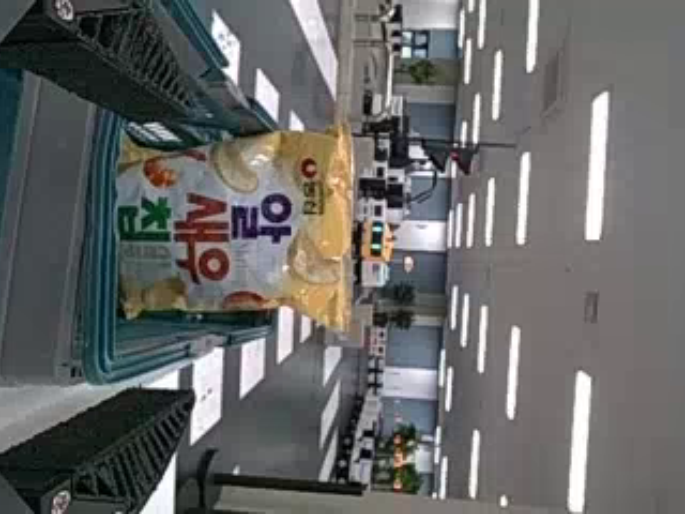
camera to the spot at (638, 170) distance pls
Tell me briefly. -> About 3.21 meters from the camera.
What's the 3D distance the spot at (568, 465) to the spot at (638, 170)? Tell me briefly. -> 2.71 meters
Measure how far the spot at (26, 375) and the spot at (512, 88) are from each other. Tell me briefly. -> Looks like 8.13 meters.
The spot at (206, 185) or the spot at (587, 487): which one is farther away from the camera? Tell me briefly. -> The spot at (587, 487) sits farther back.
